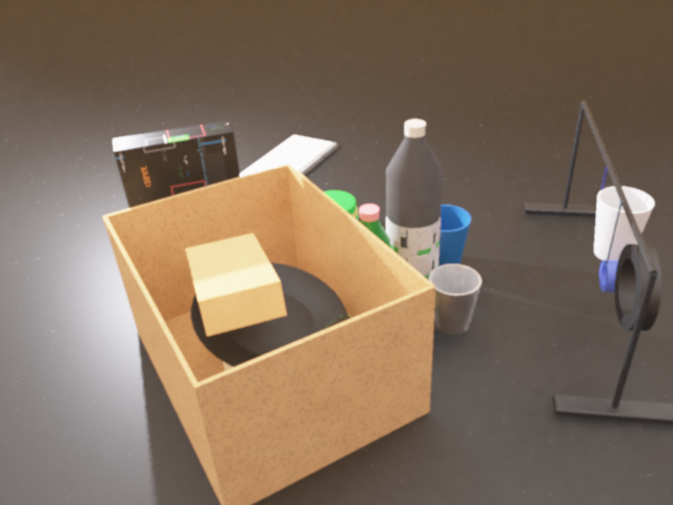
distance camera to the cup at (623, 226) ... 94 centimetres
depth of the box at (235, 284) ... 79 centimetres
camera-to-bottle at (415, 201) distance ... 95 centimetres
shallower of the spot at (661, 66) and the spot at (375, 199) ... the spot at (375, 199)
